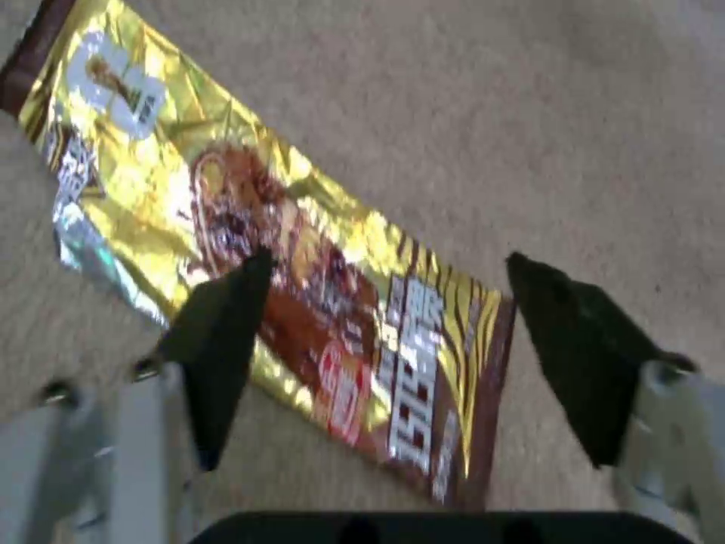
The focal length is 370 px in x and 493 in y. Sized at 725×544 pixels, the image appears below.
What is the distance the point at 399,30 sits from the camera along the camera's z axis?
8.98 inches

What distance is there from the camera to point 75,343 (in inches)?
4.73

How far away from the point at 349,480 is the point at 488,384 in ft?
0.23

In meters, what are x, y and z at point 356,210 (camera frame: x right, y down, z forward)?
(-0.003, -0.021, 0.162)

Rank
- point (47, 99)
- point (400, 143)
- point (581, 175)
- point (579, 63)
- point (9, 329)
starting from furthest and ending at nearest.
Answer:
point (579, 63)
point (581, 175)
point (400, 143)
point (47, 99)
point (9, 329)

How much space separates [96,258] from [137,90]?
0.06 m

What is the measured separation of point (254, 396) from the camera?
13.3cm

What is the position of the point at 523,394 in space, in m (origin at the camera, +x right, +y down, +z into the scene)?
(0.073, 0.041, 0.164)

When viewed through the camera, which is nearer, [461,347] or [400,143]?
[461,347]

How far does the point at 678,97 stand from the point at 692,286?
0.16 metres

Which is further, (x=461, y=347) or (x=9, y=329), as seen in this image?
(x=461, y=347)

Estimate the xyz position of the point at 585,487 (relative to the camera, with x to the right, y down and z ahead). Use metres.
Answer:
(0.096, 0.070, 0.157)

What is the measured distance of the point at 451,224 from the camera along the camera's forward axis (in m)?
0.19

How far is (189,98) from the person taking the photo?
0.15 metres

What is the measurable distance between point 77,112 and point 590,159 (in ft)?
0.92

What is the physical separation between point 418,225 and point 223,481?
11.6cm

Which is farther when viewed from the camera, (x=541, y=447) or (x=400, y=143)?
(x=400, y=143)

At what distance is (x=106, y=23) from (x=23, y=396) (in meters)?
0.12

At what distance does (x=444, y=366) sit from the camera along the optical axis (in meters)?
0.16

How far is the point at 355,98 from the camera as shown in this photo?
0.20m

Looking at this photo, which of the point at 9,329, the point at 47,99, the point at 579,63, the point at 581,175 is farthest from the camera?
the point at 579,63

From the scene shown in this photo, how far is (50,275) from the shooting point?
0.410ft

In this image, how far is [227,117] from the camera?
15.6cm
